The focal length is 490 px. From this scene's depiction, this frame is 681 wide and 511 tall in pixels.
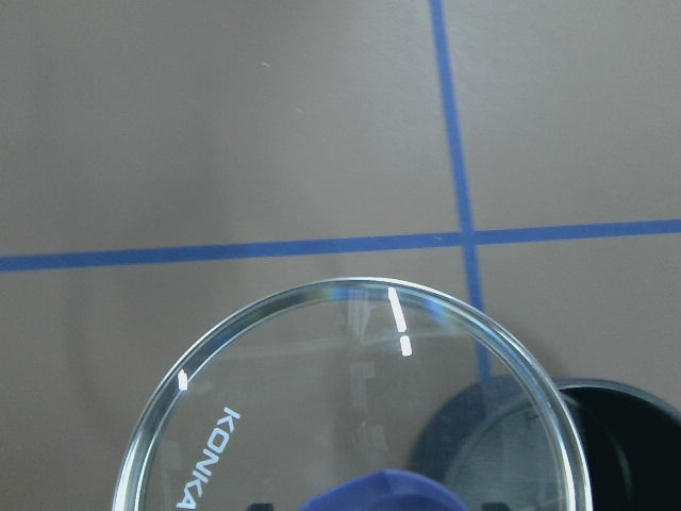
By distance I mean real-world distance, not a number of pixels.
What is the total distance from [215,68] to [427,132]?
0.157 metres

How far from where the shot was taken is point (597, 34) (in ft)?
1.246

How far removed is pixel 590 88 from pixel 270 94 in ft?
0.788

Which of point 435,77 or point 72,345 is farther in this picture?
point 435,77

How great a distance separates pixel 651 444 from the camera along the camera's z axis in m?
0.302

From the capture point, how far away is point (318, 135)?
351mm

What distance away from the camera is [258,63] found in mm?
352

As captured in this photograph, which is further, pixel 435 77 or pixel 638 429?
pixel 435 77

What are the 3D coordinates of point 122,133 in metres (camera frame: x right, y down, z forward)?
(-0.149, -0.085, 0.338)

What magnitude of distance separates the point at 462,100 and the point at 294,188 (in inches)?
5.54

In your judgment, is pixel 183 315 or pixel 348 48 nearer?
pixel 183 315

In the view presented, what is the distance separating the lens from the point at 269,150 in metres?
0.346

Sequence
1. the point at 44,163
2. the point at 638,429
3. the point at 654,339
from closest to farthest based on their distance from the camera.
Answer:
the point at 638,429 < the point at 44,163 < the point at 654,339

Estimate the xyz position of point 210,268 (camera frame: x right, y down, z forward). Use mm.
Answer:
(-88, 8, 333)

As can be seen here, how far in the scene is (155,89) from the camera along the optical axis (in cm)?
34.3

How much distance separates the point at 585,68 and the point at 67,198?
1.268ft

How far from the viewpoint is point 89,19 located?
13.55 inches

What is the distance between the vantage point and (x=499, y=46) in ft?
1.217

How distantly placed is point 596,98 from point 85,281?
390 millimetres

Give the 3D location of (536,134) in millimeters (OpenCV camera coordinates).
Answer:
(145, -91, 366)

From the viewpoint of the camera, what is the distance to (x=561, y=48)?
376mm

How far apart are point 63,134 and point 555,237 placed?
35.2 cm

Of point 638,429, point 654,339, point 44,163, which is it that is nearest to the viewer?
point 638,429
